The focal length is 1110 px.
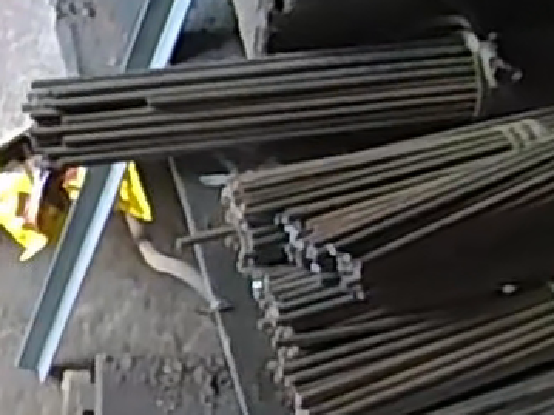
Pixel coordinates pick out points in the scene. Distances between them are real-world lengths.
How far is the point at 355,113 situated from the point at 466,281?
11.7cm

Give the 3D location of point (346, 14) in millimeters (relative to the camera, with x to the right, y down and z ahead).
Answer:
(39, -111, 652)

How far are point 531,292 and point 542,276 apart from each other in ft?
0.04

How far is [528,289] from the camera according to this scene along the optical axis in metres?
0.62

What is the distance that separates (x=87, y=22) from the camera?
84.7 centimetres

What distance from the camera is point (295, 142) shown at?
64.6 cm

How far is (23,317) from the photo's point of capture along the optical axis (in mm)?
986

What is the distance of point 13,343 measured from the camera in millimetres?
981

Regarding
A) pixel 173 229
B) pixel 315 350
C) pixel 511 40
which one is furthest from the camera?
pixel 173 229

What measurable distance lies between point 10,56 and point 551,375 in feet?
1.61

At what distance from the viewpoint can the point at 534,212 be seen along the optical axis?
0.63 m

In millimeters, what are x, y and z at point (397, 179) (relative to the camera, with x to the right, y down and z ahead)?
(65, -15, 617)

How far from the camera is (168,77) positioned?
622mm

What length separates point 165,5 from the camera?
2.570 ft

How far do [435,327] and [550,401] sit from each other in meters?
0.07

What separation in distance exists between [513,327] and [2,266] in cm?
54.7

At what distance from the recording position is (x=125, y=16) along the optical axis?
2.789ft

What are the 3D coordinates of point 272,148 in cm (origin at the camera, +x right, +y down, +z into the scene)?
(-0.3, -3.4, 64.3)

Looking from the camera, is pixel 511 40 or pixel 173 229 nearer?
pixel 511 40

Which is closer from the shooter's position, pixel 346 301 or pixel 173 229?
pixel 346 301

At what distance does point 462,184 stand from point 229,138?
13.1 centimetres

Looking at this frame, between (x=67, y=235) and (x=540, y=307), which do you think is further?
(x=67, y=235)

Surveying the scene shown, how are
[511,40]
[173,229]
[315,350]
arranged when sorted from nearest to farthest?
[315,350], [511,40], [173,229]
